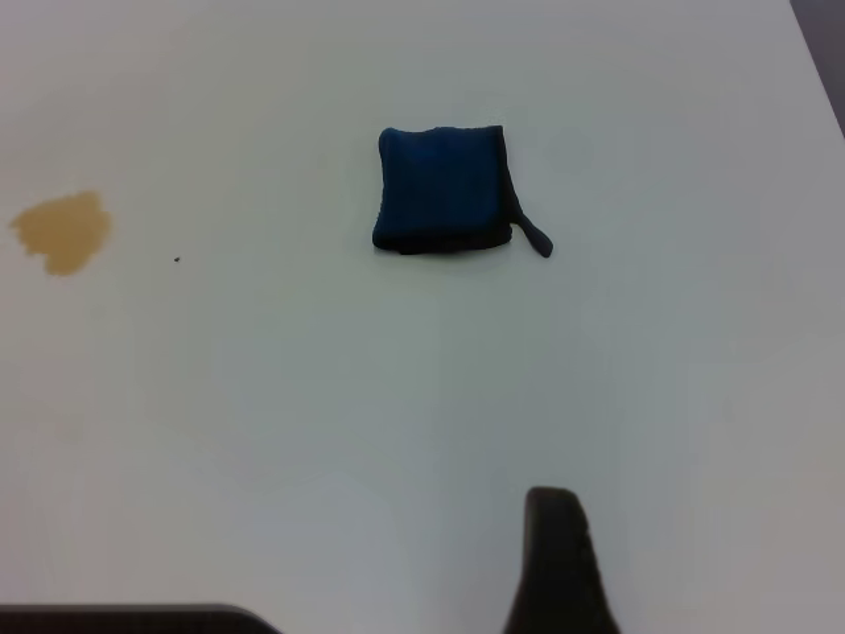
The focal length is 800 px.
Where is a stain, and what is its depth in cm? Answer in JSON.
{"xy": [60, 231], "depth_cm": 60.1}
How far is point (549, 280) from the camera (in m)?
0.57
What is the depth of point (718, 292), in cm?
56.3
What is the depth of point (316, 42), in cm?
70.9
